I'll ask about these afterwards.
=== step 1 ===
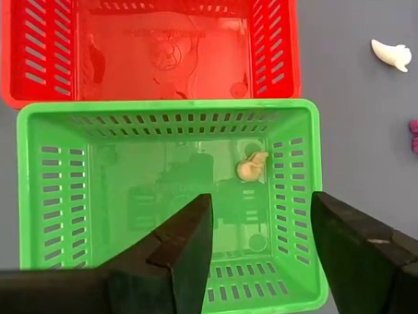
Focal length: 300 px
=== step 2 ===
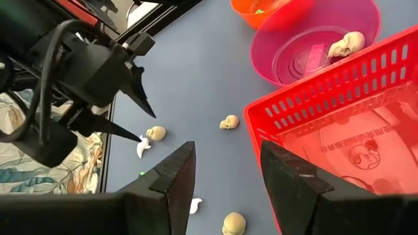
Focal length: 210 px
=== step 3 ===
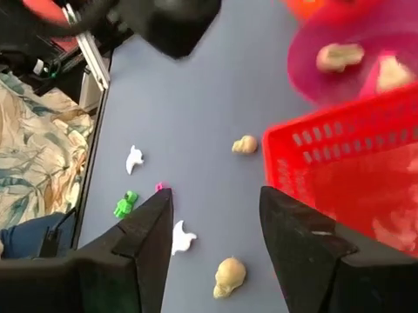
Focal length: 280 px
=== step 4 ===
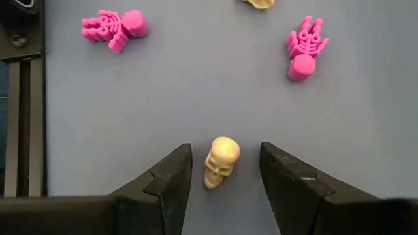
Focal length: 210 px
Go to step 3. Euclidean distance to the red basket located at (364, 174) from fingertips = 15.3 centimeters
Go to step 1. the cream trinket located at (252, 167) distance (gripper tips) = 9.3 centimeters
